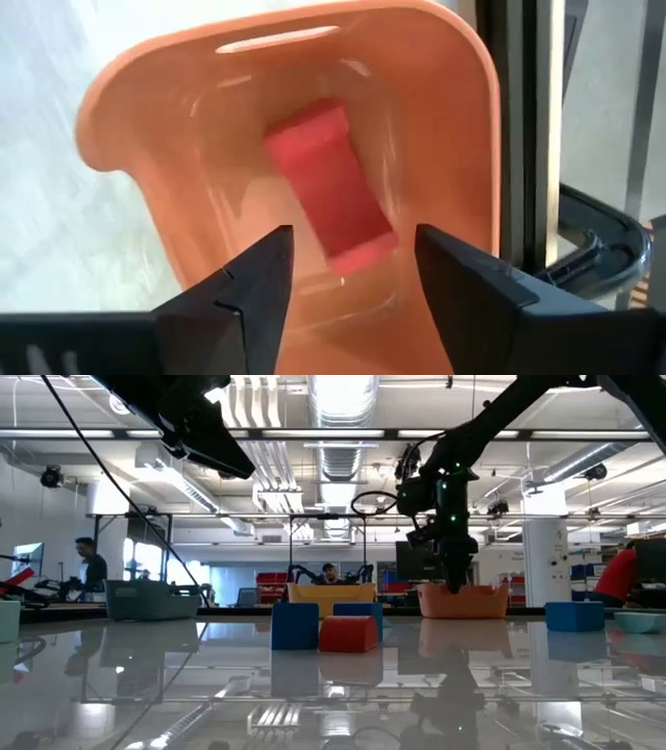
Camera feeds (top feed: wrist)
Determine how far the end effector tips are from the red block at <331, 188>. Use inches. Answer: 1.6in.
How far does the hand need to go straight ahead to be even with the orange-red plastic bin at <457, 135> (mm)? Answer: 22mm.
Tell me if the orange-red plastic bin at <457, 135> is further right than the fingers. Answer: Yep.
